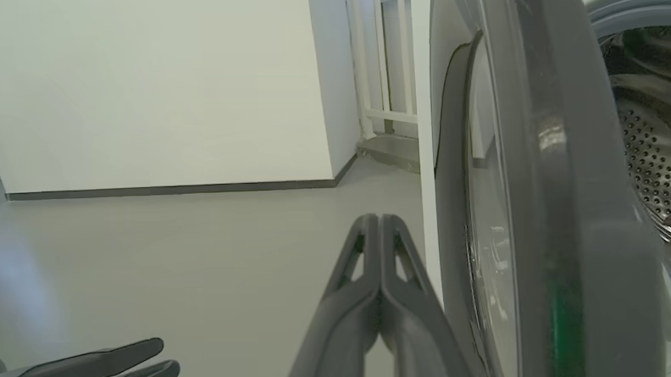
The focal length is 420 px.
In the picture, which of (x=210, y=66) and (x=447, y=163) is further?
(x=210, y=66)

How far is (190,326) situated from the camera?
3.232ft

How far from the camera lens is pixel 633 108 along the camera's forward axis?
0.583 metres

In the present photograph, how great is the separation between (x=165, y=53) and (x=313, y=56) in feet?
1.976

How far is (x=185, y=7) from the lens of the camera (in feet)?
5.141

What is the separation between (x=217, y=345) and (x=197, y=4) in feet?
4.026

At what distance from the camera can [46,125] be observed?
190.1 cm

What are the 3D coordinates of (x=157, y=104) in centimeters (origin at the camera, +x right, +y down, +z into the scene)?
(-72.3, -34.2, 173.6)

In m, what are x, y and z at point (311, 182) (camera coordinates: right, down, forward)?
(-0.094, -0.023, 1.732)

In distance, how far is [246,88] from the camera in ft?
5.295

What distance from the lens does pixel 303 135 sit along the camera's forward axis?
1.636m

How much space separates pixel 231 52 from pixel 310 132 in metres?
0.422

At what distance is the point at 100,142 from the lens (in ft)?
6.102

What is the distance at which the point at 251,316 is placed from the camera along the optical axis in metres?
0.998

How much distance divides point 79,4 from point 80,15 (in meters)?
0.042

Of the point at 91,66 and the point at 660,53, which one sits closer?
the point at 660,53

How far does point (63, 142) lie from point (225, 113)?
811 mm

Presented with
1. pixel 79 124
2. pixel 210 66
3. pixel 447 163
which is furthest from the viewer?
pixel 79 124

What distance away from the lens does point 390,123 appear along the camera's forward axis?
1959 mm

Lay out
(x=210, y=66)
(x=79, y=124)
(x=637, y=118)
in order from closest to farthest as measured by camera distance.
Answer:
(x=637, y=118) < (x=210, y=66) < (x=79, y=124)

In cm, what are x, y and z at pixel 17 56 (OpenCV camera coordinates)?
(-137.2, -57.1, 183.2)

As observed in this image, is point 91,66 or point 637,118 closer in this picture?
point 637,118

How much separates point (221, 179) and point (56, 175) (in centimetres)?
79.8
